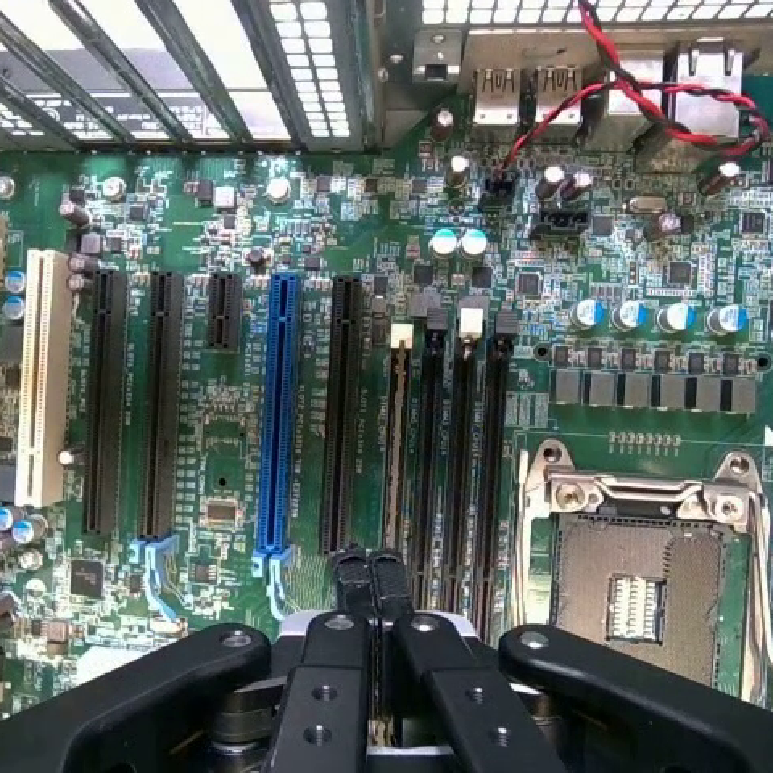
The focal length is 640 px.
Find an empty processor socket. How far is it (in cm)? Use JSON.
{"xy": [640, 582], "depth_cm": 19.7}
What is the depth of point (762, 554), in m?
0.188
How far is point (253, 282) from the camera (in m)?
0.214
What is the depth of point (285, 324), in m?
0.203
